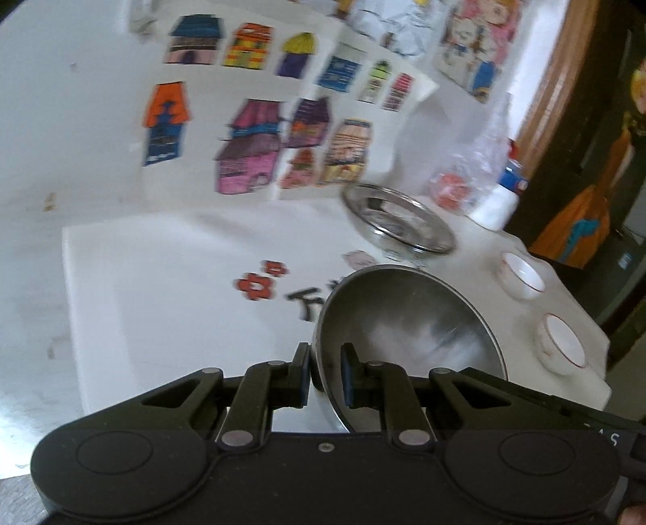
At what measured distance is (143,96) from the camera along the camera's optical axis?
184mm

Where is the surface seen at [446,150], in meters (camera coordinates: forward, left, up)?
(0.519, -0.236, 0.248)

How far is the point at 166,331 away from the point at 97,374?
2.27 inches

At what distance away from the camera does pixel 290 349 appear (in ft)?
0.676

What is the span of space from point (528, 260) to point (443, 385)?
22.75 inches

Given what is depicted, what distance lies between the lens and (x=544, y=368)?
28.1 centimetres

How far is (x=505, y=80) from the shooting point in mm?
475

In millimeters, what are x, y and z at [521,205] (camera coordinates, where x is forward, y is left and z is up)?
(638, -502, 186)

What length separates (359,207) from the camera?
36.4 cm

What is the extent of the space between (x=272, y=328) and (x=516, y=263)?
0.397 meters

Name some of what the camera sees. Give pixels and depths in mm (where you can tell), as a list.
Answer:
- clear plastic bag (472, 174)
- steel bowl (408, 339): 183 mm
- blue label (512, 177): 491 mm
- white printed mat (170, 283): 210 mm

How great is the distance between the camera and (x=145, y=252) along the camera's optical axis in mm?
222

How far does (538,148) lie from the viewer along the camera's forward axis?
1.668 ft

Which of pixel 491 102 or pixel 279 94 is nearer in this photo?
pixel 279 94

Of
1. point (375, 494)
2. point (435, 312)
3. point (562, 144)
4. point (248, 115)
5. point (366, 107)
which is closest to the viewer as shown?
point (375, 494)

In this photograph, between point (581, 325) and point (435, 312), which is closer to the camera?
point (435, 312)

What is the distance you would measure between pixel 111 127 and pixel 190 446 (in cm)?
25.8

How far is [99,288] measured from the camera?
17.9cm
